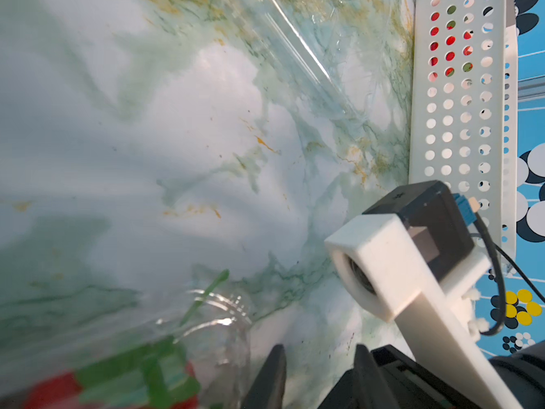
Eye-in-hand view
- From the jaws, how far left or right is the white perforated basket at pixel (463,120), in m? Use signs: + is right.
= 0.136
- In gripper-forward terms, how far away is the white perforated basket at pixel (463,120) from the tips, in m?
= 0.193
